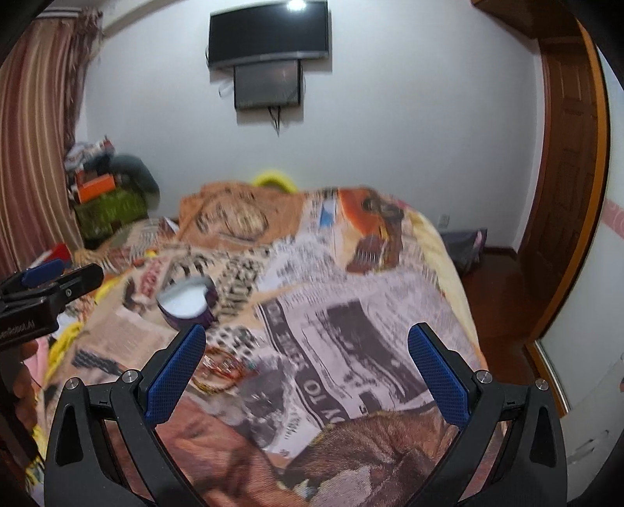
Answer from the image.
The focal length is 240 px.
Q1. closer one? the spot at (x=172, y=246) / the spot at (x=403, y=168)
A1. The spot at (x=172, y=246)

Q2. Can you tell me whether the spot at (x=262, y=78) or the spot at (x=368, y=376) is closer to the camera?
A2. The spot at (x=368, y=376)

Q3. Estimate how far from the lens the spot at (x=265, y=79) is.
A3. Approximately 1097 mm

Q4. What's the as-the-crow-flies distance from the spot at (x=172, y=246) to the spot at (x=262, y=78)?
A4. Approximately 1124 mm

